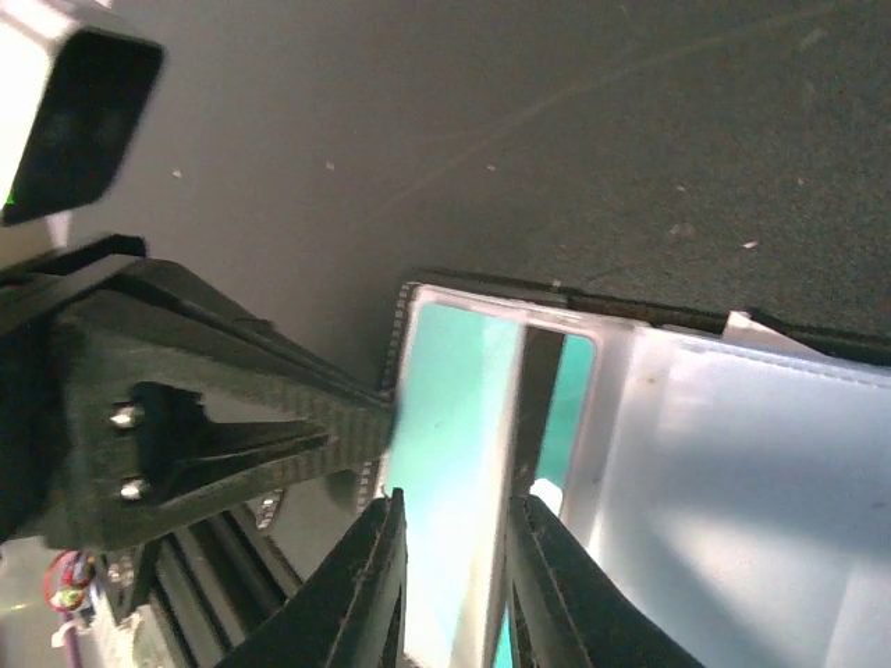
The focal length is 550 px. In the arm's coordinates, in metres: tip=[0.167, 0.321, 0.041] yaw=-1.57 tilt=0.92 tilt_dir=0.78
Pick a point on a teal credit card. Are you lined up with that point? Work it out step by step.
Teal credit card: at (493, 386)
Going straight down, the gripper lands at: (560, 502)
Error right in the image: about -0.012 m
Error up in the image: about 0.026 m
Image right, in the arm's axes = (cos(yaw), sin(yaw)) = (cos(-1.57), sin(-1.57)) = (0.001, -1.000)
Image up, in the arm's axes = (-sin(yaw), cos(yaw)) = (1.000, 0.001)
Move = error right * image right + error up * image up = -0.012 * (0.001, -1.000) + 0.026 * (1.000, 0.001) = (0.026, 0.012) m
Goal = tip + move = (0.167, 0.321) + (0.026, 0.012) = (0.193, 0.333) m
Length of the move = sqrt(0.026^2 + 0.012^2) = 0.029 m
Lined up (within 0.02 m)? 0.029 >= 0.02, so no
